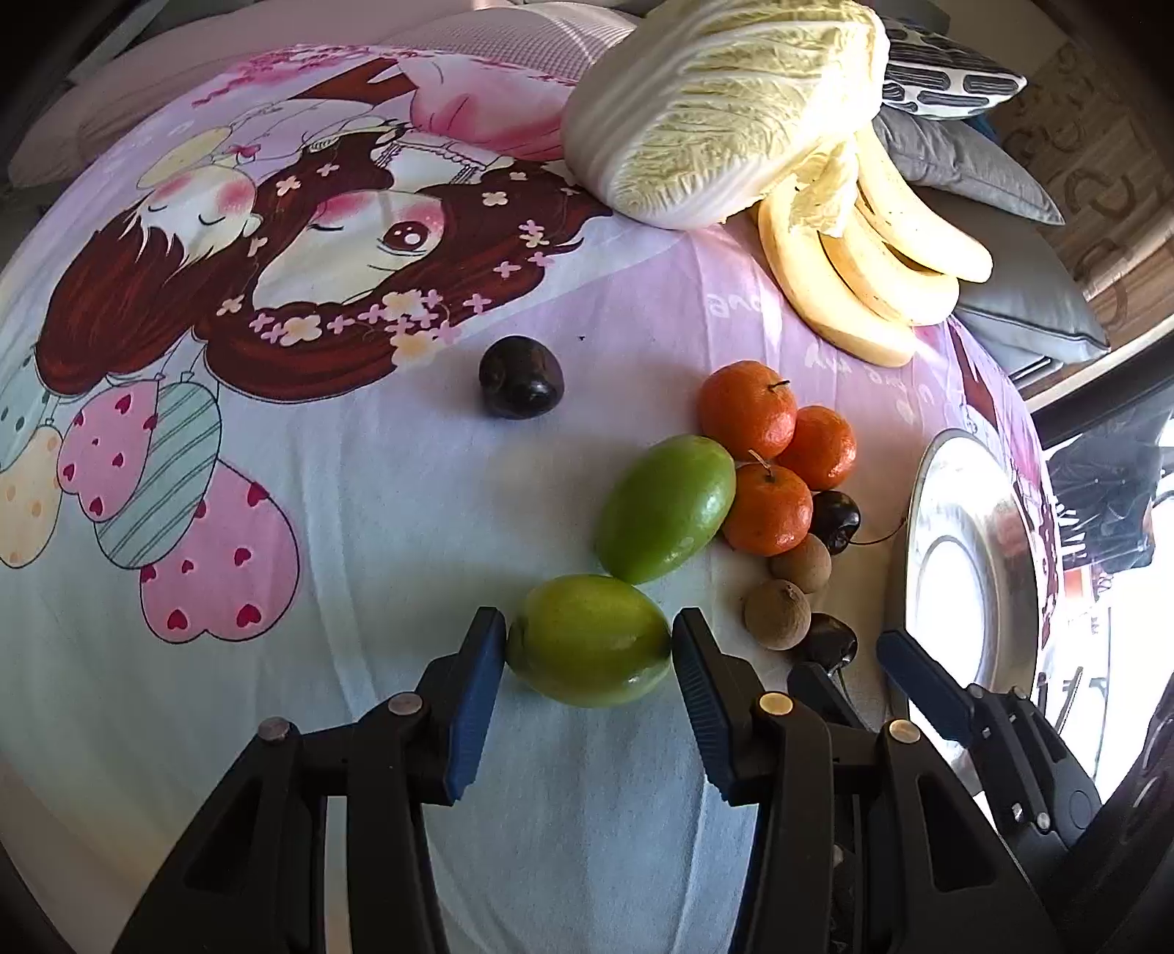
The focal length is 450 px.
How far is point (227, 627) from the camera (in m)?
0.104
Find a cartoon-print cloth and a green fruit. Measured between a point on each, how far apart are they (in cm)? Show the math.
Cartoon-print cloth: at (263, 498), depth ≈ 11.9 cm
Green fruit: at (670, 505), depth ≈ 13.4 cm
Gap across the image ≈ 13.0 cm
Depth gap = 13.4 − 11.9 = 1.5 cm
Total distance = √(gap across the image² + depth gap²) = √(13.0² + 1.5²) = 13.1 cm
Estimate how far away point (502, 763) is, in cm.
12.1
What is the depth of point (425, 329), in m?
0.153
